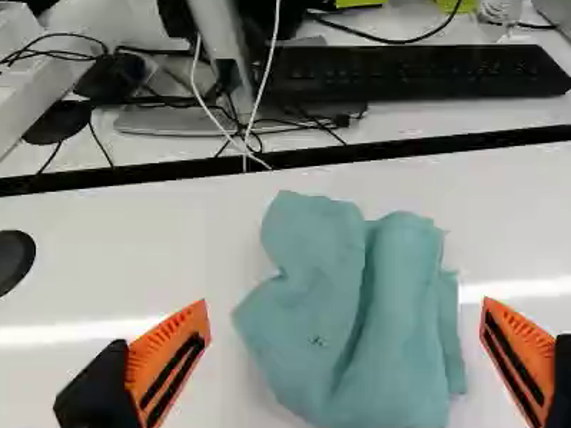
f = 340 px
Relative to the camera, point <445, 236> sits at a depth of 34.4cm.
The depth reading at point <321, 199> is 34.4cm.
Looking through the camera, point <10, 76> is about 51.3cm away.
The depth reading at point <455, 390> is 25.5cm.
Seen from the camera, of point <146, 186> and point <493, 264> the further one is point <146, 186>.
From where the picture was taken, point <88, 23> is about 64.2cm away.
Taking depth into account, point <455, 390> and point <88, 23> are 75.6cm apart.
